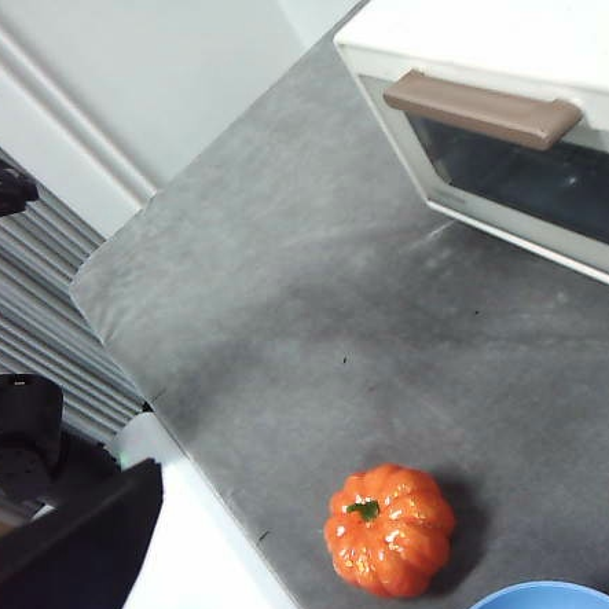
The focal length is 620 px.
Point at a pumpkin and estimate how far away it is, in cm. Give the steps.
Position in the image: (391, 525)
Endpoints: (373, 594), (403, 467)
Span in the image = sqrt((403 - 373)^2 + (594 - 467)^2) = 130 px
Physical span ≈ 7.8 cm
Depth = focal length * physical span / span in the image = 620 * 7.8 / 130 = 37.2 cm
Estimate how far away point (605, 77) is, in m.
0.290
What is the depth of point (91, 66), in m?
1.255
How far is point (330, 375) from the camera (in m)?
0.537
